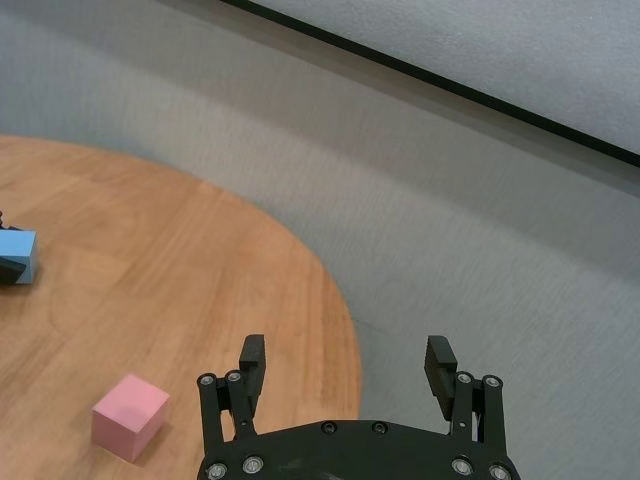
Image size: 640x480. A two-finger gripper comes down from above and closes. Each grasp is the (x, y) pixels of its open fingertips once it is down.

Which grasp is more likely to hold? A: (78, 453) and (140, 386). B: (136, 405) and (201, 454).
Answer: A

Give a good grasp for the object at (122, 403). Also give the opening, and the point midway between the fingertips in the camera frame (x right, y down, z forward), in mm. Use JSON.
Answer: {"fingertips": [[90, 413], [168, 434]], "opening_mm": 49, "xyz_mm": [-118, 113, 242]}

